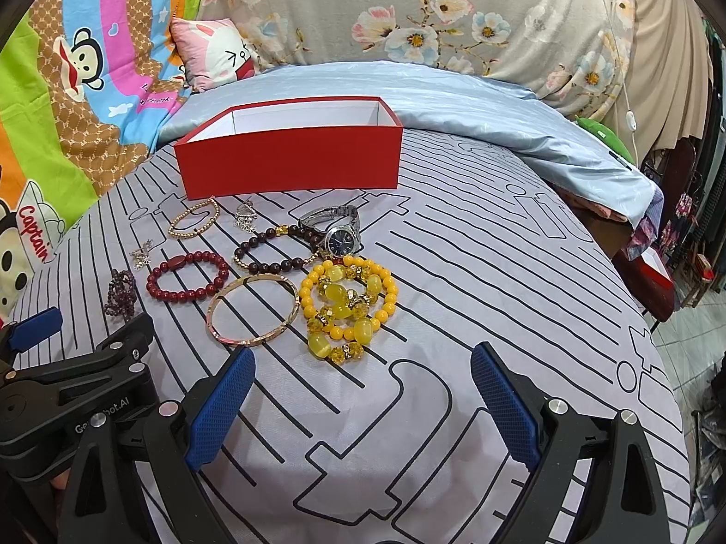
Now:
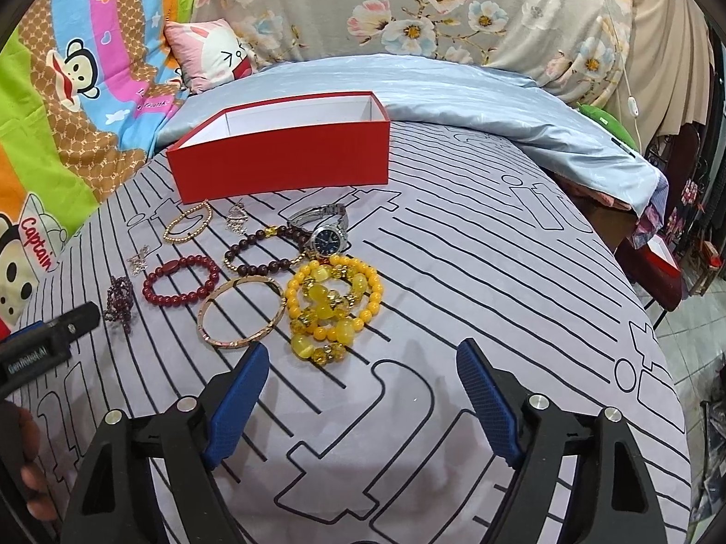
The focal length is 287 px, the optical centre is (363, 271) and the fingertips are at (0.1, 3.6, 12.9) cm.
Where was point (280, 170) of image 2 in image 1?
[288, 170]
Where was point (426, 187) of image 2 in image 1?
[435, 193]
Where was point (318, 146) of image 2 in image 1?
[330, 147]
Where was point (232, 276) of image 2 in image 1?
[243, 274]
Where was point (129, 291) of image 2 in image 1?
[131, 286]
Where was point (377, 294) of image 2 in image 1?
[392, 295]
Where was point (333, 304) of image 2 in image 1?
[352, 304]
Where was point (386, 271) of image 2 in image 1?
[399, 273]
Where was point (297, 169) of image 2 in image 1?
[306, 169]
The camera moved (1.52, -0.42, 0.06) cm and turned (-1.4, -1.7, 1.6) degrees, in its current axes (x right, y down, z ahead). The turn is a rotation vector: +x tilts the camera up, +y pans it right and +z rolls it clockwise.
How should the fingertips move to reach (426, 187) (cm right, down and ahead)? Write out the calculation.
Match in image 1: (435, 193)
Lens distortion: small
Corrected for the turn = (435, 193) rotated by (1.4, 1.7, -1.6) degrees = (442, 183)
Disparity in x = 442 - 426 = 16 px
Pixels from centre = 442 - 363 = 79 px
Depth = (focal length · move right - pixels from centre · move ahead) / disparity = (287 · 1.52 - 79 · 0.06) / 16 = (436.24 - 4.74) / 16 = 431.5 / 16 = 27.0 cm
Right of the camera ≈ 6.2 cm
Down from the camera ≈ -8.2 cm
Offset = (right, down, depth) - fingertips = (6.2, -8.2, 27.0) - (0.1, 3.6, 12.9) = (6.1, -11.8, 14.1) cm
Would the fingertips close on that exact spot? no
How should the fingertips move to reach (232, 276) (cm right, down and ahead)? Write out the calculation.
Match in image 1: (243, 274)
Lens distortion: too large to triangulate
Depth ≈ 19.4 cm
Right of the camera ≈ -9.5 cm
Down from the camera ≈ 0.4 cm
Offset = (right, down, depth) - fingertips = (-9.5, 0.4, 19.4) - (0.1, 3.6, 12.9) = (-9.6, -3.2, 6.5) cm
Would the fingertips close on that exact spot? no
